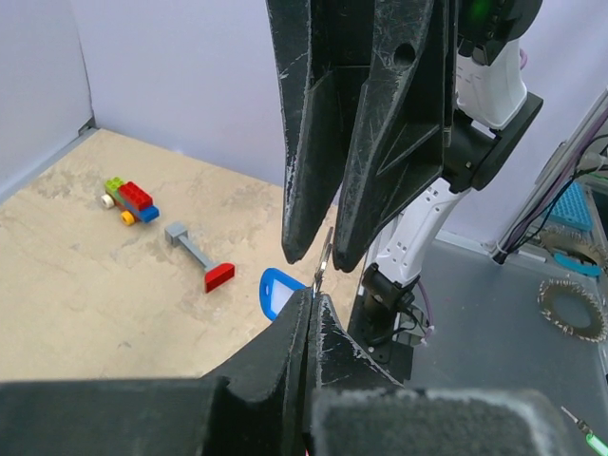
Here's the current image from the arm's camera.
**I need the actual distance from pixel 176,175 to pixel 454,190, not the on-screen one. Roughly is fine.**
The distance is about 654 millimeters.

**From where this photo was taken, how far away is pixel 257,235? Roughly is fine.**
864 millimeters.

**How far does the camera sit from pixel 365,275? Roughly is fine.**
It's about 676 millimeters away.

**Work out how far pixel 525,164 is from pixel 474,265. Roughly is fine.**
Best guess: 247 millimeters.

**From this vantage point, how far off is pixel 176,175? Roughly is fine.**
I'd estimate 952 millimeters.

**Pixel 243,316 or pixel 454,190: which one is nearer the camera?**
Pixel 454,190 is nearer.

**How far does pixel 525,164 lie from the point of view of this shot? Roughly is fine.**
Its depth is about 780 millimeters.

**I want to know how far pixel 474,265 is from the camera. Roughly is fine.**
Roughly 897 millimeters from the viewpoint.

